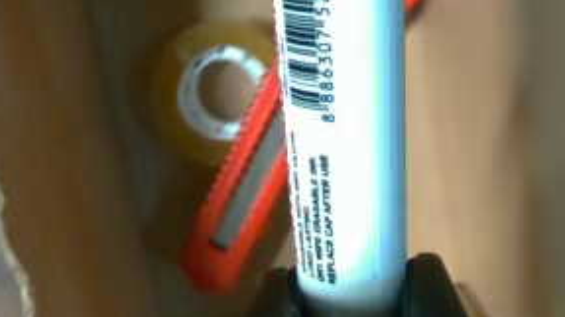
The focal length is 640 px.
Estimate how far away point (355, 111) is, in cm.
7.1
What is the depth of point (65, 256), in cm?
19.3
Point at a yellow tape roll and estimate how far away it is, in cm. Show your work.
Pixel: (219, 46)
Edges: (174, 145), (232, 23)
Apparent size = sqrt((232 - 174)^2 + (145 - 23)^2) = 135 px
Real size: about 5.4 cm
Depth = focal length * real size / apparent size = 640 * 5.4 / 135 = 25.6 cm
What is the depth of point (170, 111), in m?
0.252
